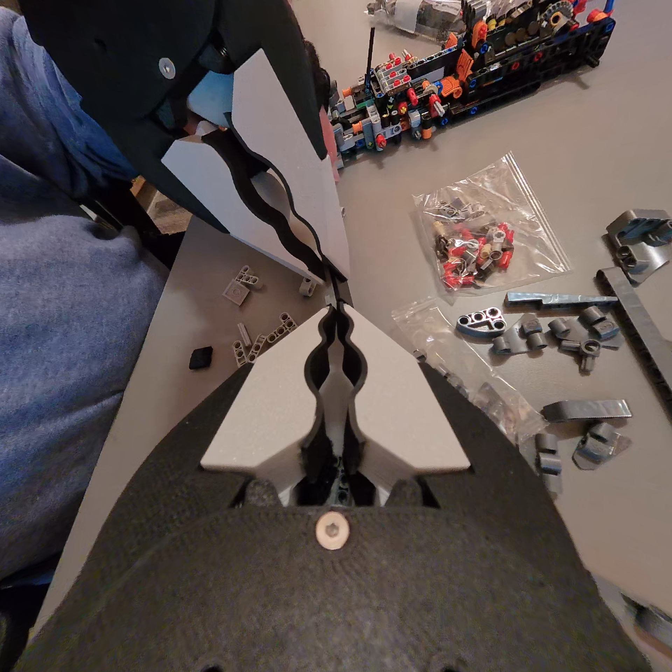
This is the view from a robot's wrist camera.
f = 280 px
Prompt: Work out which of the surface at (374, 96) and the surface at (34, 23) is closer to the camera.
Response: surface at (34, 23)

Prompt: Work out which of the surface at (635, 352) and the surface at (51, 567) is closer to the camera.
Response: surface at (635, 352)

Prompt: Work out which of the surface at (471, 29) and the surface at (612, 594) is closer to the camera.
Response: surface at (612, 594)

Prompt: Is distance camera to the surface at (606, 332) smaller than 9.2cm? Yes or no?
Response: No

